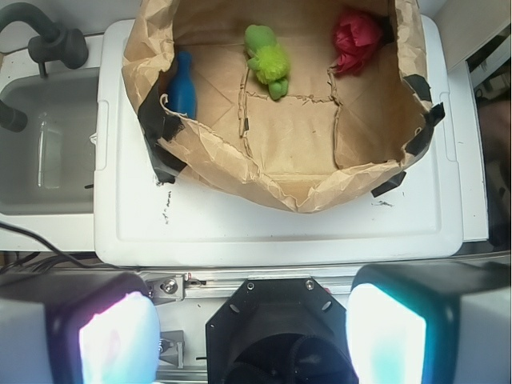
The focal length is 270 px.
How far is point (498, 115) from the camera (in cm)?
28.7
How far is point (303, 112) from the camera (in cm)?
29.6
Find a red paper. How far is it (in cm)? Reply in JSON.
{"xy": [358, 34], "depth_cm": 24.8}
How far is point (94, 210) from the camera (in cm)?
29.2
